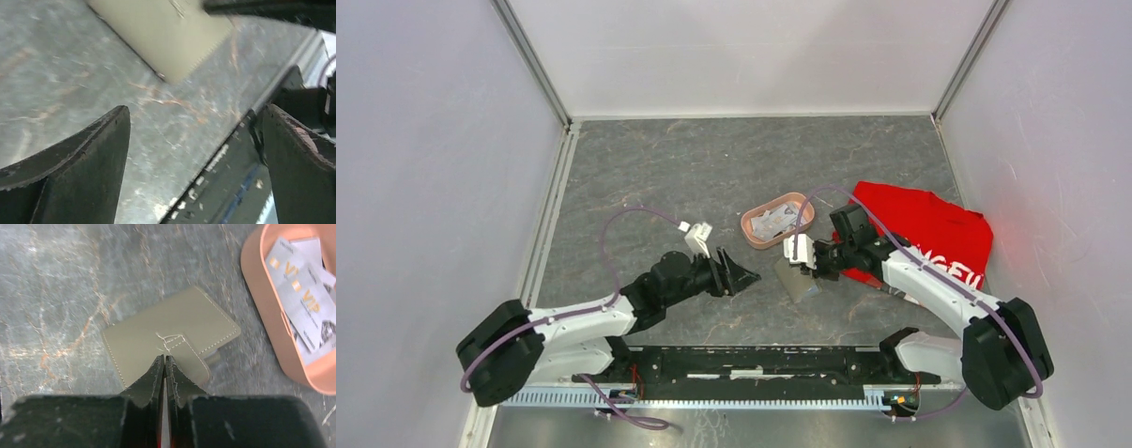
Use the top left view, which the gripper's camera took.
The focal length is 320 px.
Operator: Should the hand be moved left or right to match up with the card holder located at (150,13)?
Robot: Left!
Operator: Estimate depth: the card holder located at (150,13).
Robot: Close to 25.3 cm.
